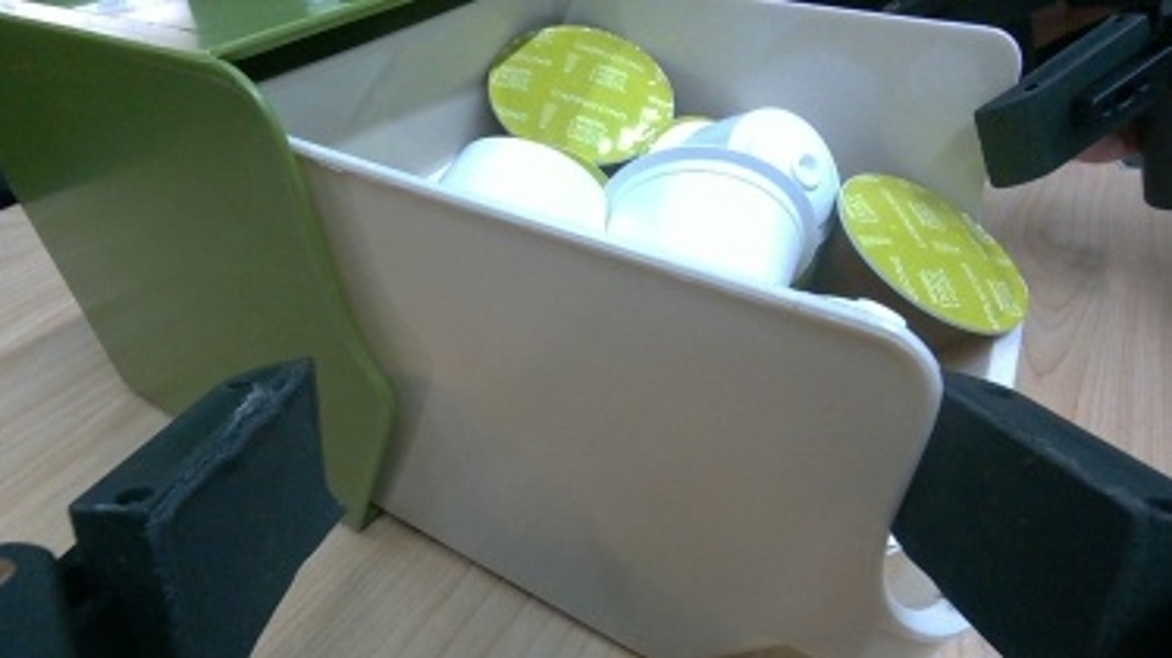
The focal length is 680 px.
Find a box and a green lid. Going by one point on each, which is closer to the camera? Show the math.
Box: pixel (650, 440), depth ≈ 9.9 cm
Green lid: pixel (578, 86), depth ≈ 19.4 cm
Compare the depths: 9.9 < 19.4
Answer: box
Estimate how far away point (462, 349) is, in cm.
12.6
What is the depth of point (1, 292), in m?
0.30
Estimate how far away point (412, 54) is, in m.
0.17
